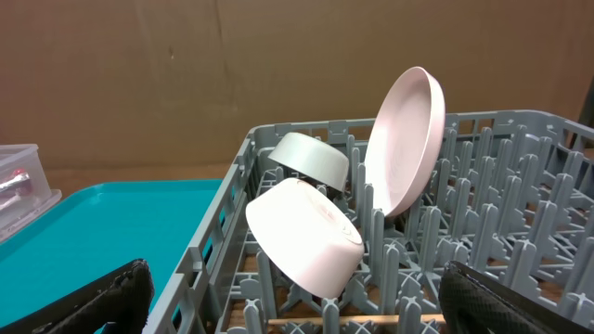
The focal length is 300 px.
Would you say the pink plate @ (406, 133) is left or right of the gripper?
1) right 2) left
1) right
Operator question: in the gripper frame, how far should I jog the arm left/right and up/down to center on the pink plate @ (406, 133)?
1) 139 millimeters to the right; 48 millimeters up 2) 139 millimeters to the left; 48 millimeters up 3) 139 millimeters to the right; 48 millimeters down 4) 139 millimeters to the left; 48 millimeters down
3) 139 millimeters to the right; 48 millimeters down
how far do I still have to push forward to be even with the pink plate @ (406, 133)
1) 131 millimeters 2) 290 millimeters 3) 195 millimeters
2) 290 millimeters
